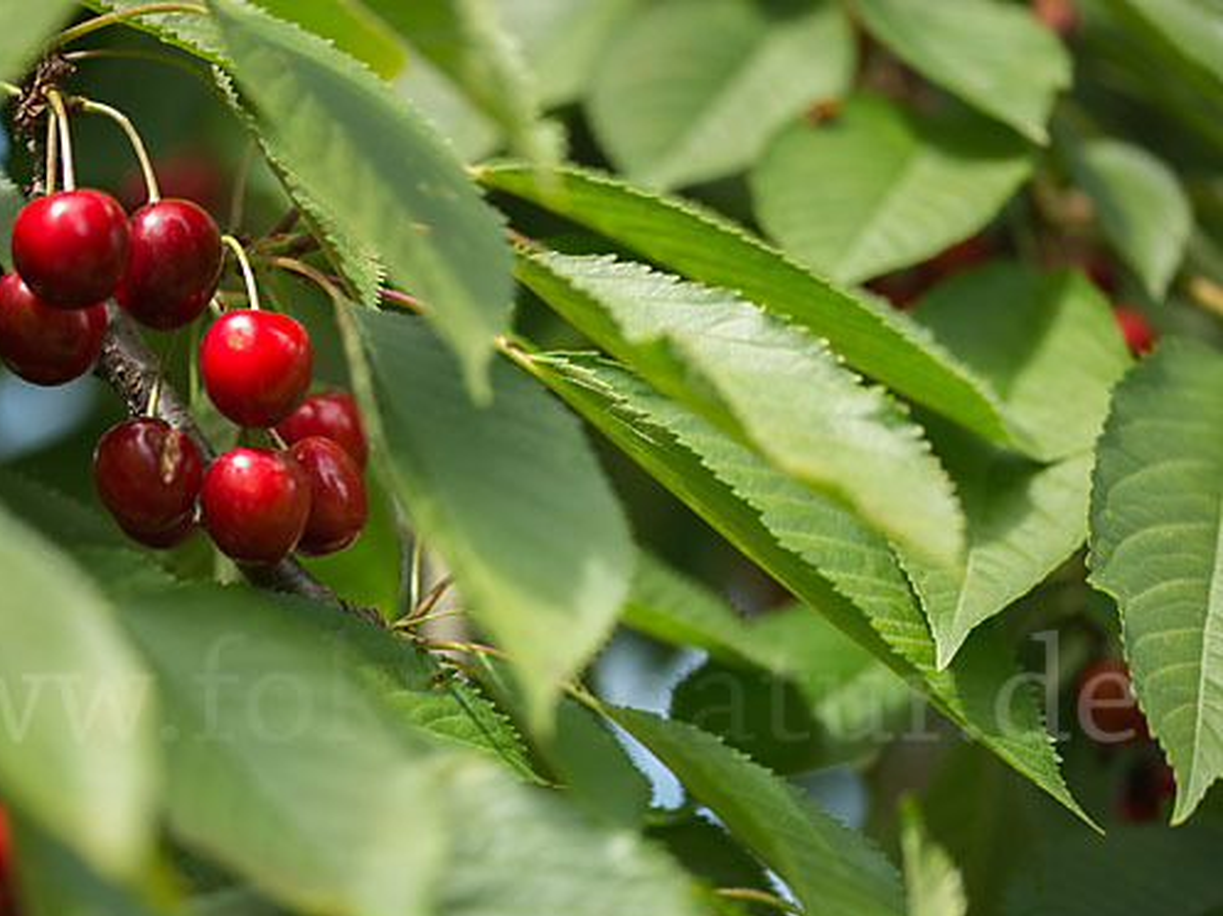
Camera distance of the green leaf at (813,557)?
=> approx. 19.5in
The green leaf at (813,557) length?
=> approx. 5.6in
